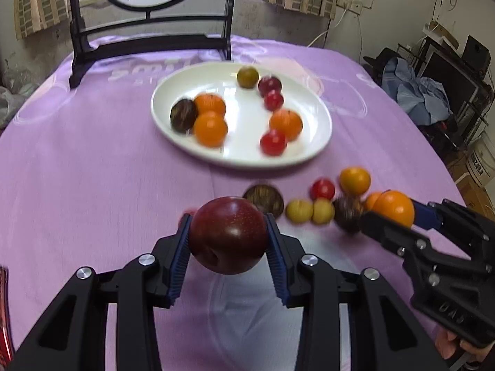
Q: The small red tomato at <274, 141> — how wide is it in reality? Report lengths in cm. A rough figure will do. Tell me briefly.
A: The true width of the small red tomato at <274, 141> is 3 cm.
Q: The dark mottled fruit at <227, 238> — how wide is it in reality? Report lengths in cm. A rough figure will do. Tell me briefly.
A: The true width of the dark mottled fruit at <227, 238> is 4 cm.
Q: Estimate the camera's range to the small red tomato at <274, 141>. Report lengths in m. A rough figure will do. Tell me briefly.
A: Looking through the camera, the small red tomato at <274, 141> is about 0.24 m away.
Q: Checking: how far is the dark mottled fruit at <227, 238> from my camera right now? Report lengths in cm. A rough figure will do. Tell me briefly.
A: The camera sees the dark mottled fruit at <227, 238> at a depth of 9 cm.
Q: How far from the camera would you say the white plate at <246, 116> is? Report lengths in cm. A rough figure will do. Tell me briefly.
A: Seen from the camera, the white plate at <246, 116> lies at a depth of 30 cm.
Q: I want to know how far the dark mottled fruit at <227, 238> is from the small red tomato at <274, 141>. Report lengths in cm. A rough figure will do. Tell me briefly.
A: Straight-line distance, the dark mottled fruit at <227, 238> to the small red tomato at <274, 141>: 17 cm.
